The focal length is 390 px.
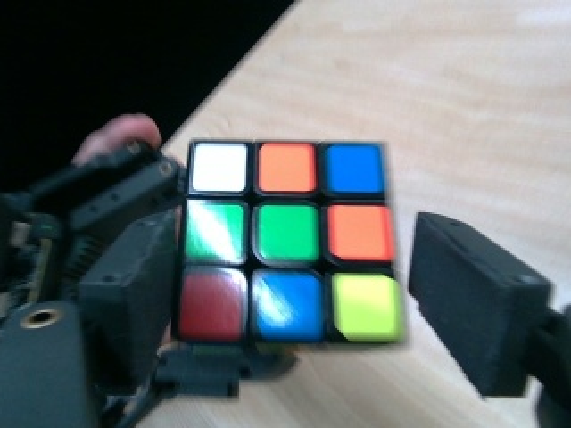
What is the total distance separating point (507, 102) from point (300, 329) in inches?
9.64

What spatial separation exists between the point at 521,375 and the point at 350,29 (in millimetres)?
411

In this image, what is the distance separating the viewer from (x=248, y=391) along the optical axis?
23.3 cm

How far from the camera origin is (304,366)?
0.739ft

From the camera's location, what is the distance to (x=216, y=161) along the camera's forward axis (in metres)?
0.093

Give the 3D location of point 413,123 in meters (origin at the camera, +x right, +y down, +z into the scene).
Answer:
(0.094, -0.067, 0.292)

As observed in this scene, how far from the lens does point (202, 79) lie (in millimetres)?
1025

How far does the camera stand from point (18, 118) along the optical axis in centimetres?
79.6

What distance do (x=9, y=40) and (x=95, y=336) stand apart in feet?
3.090

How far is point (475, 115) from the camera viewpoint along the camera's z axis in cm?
26.9

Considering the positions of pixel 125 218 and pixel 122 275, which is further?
pixel 125 218

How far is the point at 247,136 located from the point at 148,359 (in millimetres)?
342

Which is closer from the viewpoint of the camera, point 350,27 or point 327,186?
point 327,186

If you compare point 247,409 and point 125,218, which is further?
point 247,409

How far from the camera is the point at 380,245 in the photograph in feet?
0.283

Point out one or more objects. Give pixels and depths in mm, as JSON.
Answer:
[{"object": "cube", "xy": [288, 241], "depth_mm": 86}]

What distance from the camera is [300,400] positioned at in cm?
21.5

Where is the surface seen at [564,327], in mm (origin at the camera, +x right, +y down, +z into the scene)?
(44, 18, 63)
